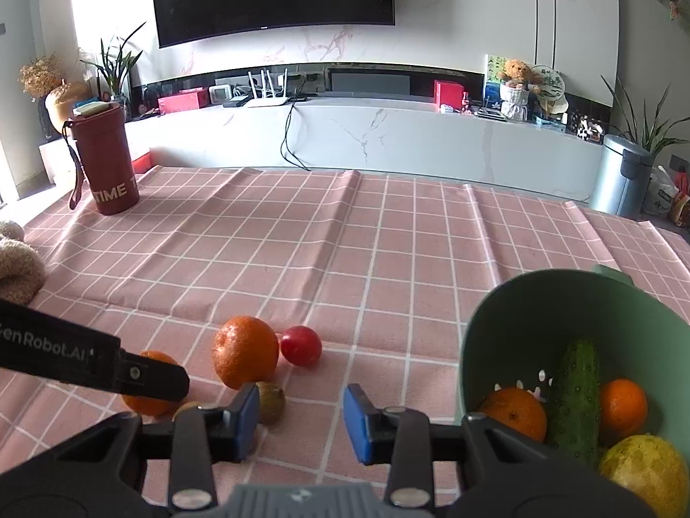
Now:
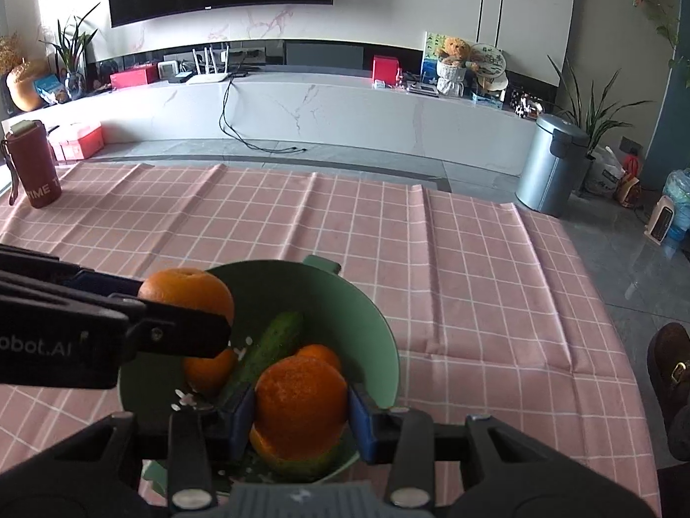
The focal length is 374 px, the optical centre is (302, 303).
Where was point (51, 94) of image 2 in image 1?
hidden
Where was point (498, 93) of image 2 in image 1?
[559, 116]
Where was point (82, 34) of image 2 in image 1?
[126, 55]
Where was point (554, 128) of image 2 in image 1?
[623, 148]
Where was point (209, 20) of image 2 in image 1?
[263, 41]
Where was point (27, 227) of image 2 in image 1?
[96, 236]
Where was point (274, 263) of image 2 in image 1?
[570, 274]
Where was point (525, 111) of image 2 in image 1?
[587, 133]
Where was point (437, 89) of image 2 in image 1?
[502, 113]
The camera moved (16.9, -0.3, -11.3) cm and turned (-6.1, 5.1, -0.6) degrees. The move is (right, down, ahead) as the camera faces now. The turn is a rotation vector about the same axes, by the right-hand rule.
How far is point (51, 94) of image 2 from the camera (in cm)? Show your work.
Same point in image 1: hidden, so can't triangulate
Depth: about 158.6 cm
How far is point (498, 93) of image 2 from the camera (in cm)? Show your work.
Same point in image 1: (559, 116)
Lens distortion: too large to triangulate
Depth: about 137.0 cm
